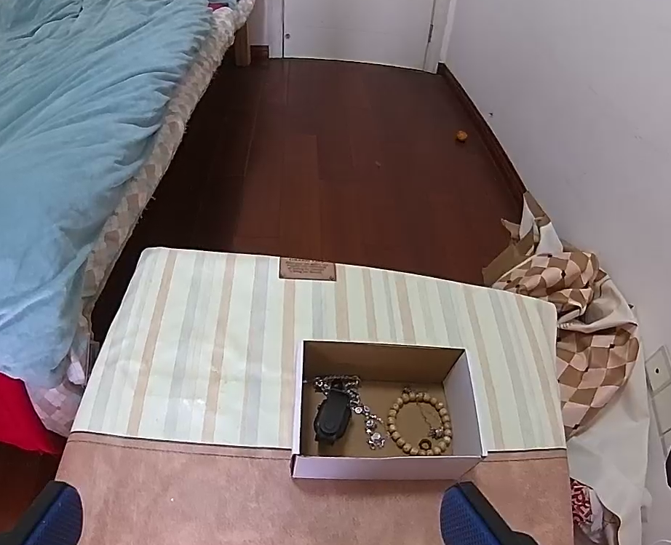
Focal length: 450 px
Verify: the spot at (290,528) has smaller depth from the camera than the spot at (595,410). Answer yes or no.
yes
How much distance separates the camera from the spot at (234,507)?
14.7 inches
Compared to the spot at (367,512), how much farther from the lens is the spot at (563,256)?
21.4 inches
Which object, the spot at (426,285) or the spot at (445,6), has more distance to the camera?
the spot at (445,6)
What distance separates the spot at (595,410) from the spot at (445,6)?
84.8 inches
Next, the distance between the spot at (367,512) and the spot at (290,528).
3.0 inches
